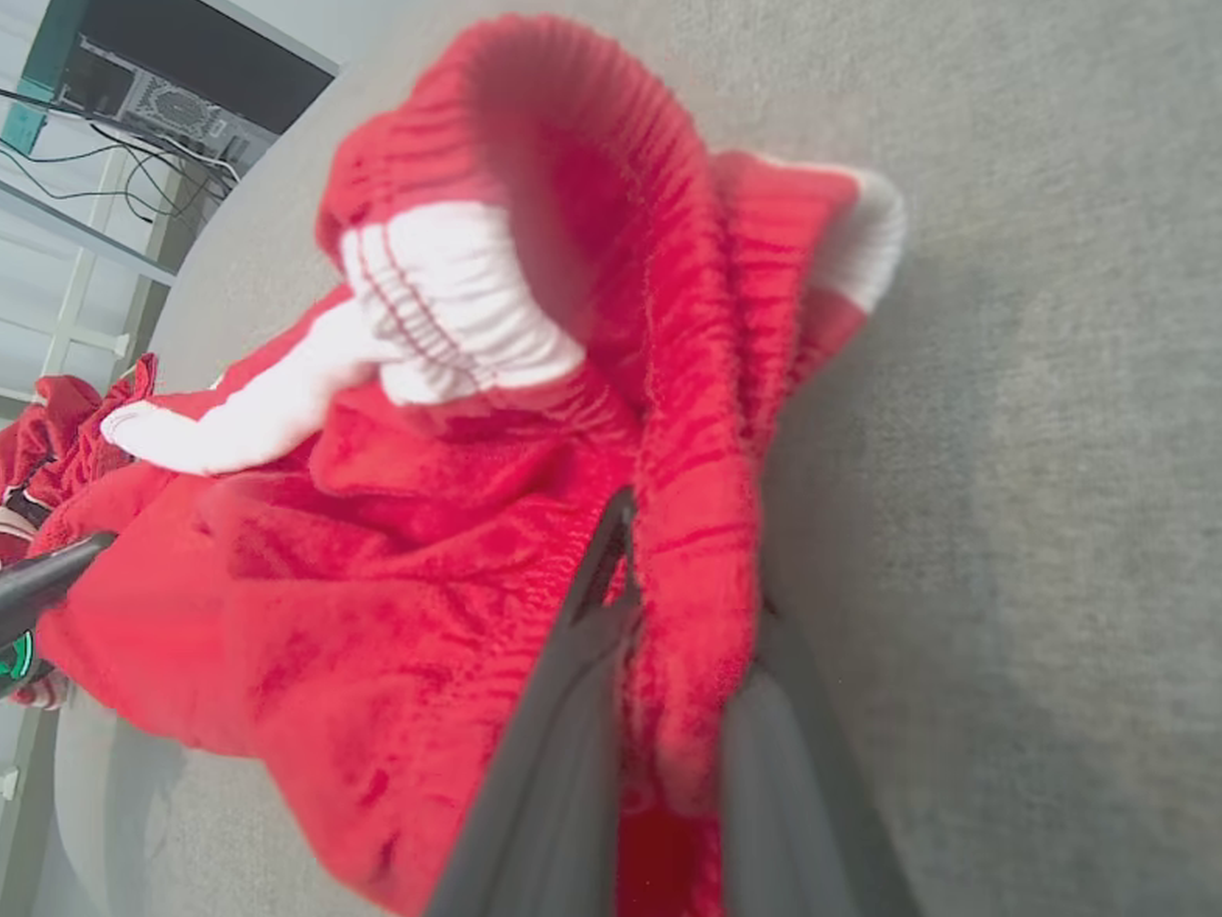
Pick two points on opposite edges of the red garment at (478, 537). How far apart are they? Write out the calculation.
Actual span ≈ 11.5 cm
Endpoints: (318, 854), (689, 121)
Span in pixels = √((689 − 318)² + (854 − 121)²) = 822 px
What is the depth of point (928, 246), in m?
0.122
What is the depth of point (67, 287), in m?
2.317
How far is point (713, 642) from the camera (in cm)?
7.6
